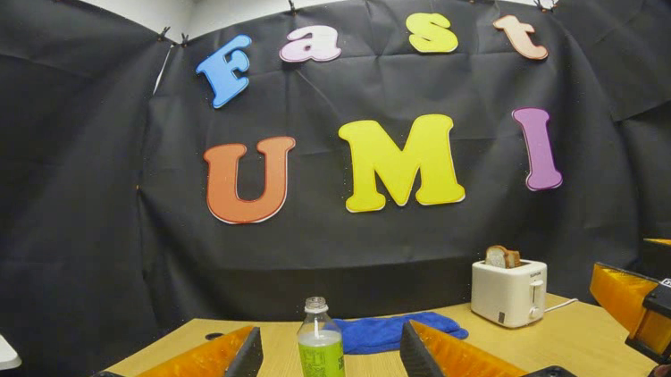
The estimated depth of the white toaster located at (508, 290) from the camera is 0.49 metres.
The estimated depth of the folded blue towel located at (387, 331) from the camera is 0.54 metres.
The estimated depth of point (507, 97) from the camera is 0.80 metres.
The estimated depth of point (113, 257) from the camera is 0.67 metres.
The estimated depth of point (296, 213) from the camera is 0.77 metres.
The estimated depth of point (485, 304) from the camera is 0.57 metres.
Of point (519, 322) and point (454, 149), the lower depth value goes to point (519, 322).
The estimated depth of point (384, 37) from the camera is 0.92 metres.
